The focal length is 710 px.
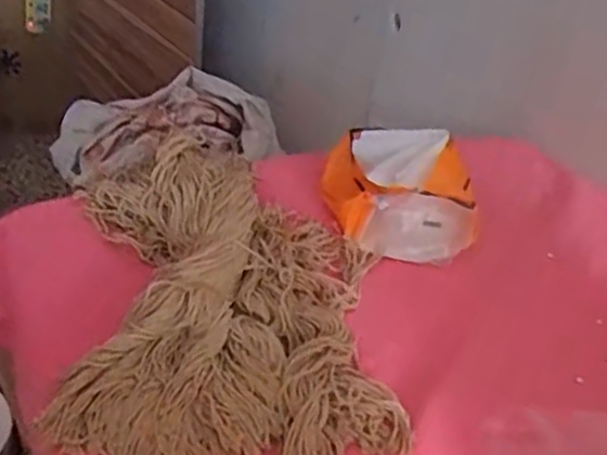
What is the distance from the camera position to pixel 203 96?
1221 mm

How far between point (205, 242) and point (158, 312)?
0.081 meters

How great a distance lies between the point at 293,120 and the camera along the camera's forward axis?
132.3cm

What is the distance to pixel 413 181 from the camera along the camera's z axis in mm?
622

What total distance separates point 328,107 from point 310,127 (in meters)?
0.055

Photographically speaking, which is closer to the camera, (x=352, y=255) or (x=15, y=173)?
(x=352, y=255)

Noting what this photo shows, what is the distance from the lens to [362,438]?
0.444m

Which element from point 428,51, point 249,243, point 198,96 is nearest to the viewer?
point 249,243

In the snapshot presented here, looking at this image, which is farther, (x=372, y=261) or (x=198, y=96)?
(x=198, y=96)

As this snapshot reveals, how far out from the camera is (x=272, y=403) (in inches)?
17.35

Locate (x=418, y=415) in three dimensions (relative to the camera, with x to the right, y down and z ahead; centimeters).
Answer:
(7.6, 12.4, 47.0)

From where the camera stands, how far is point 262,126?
1210 millimetres

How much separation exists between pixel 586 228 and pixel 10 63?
2.068 m

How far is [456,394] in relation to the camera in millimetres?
485

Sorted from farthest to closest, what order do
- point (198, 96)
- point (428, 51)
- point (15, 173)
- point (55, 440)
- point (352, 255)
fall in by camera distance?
point (15, 173)
point (198, 96)
point (428, 51)
point (352, 255)
point (55, 440)

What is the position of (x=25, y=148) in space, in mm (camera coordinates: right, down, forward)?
(-965, -273, 2412)

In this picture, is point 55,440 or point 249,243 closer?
point 55,440

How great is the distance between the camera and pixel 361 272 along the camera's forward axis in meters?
0.593

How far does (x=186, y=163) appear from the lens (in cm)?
61.1

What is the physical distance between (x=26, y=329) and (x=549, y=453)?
43.3 centimetres

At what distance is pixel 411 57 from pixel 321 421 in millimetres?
779

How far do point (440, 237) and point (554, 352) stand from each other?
0.139m

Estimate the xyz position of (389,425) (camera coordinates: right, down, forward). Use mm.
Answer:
(55, 126, 453)
